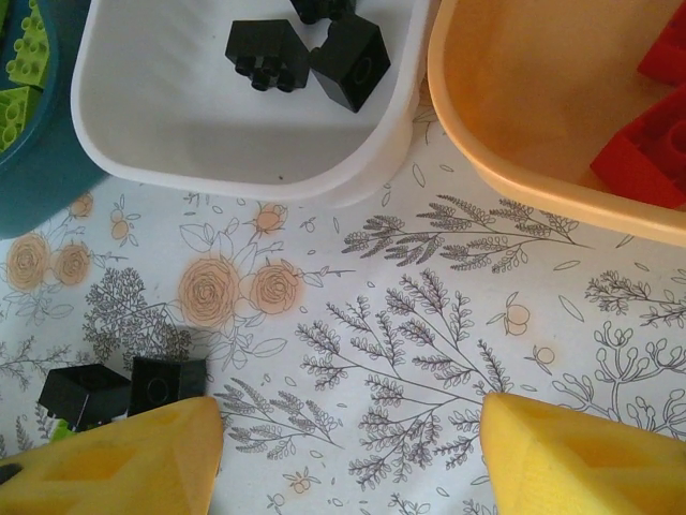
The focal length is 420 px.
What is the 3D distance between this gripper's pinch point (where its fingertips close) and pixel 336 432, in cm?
12.0

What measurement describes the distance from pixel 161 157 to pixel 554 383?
229 mm

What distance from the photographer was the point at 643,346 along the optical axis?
0.17 m

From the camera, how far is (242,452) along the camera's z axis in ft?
0.71

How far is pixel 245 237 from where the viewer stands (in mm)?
232

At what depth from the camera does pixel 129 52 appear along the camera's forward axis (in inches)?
8.48

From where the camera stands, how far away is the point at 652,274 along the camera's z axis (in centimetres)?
17.2

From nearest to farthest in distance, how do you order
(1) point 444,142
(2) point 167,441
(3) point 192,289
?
(2) point 167,441 → (1) point 444,142 → (3) point 192,289

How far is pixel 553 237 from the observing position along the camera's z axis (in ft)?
0.61

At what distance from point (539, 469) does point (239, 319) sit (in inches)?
7.20

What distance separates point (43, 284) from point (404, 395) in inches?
9.68

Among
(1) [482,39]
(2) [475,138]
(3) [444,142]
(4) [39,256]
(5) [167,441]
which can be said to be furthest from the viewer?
(4) [39,256]

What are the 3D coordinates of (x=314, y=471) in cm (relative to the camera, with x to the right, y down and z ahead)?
(-1.5, 10.5, 20.3)

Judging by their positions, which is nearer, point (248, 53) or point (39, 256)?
point (248, 53)

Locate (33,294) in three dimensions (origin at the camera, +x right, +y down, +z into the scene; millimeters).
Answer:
(-208, 25, 275)

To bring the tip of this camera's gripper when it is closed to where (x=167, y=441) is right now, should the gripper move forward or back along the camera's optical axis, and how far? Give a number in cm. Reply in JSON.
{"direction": "back", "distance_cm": 2.3}

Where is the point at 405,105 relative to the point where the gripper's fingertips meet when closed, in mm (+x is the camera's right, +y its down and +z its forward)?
(20, -88, 52)

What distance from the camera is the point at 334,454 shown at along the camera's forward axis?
20.1cm

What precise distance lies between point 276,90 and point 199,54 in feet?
0.19

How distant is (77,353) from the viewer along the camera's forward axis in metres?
0.26

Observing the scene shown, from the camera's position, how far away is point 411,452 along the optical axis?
0.626 ft

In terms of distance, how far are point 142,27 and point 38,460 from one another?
227 mm

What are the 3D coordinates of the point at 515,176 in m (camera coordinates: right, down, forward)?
(0.052, -0.025, 0.129)

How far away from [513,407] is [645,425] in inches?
5.00

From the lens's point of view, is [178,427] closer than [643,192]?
Yes

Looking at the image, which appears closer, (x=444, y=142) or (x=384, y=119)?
(x=384, y=119)

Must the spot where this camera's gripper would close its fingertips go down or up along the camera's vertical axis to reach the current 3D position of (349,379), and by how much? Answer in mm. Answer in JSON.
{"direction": "down", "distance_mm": 24}
